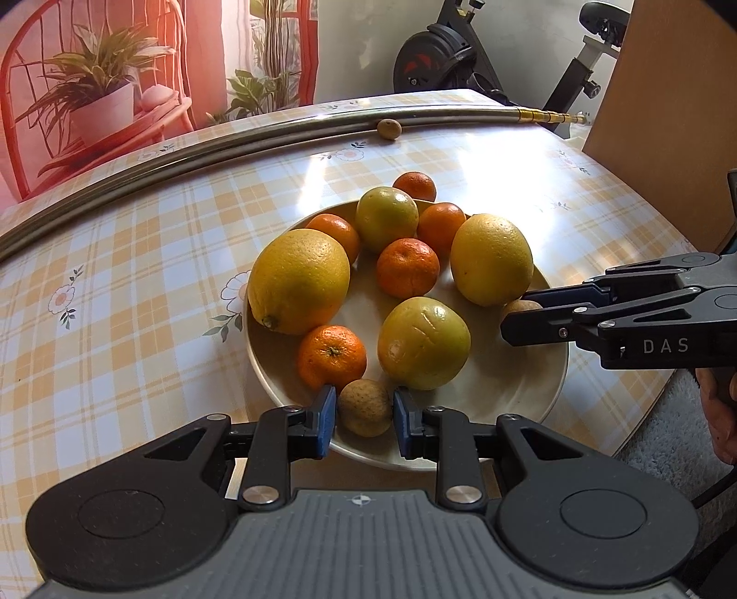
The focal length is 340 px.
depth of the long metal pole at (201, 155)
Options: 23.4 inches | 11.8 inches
11.8 inches
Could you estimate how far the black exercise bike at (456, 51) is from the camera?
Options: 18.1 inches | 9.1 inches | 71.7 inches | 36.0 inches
36.0 inches
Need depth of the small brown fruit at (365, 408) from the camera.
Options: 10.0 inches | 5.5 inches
5.5 inches
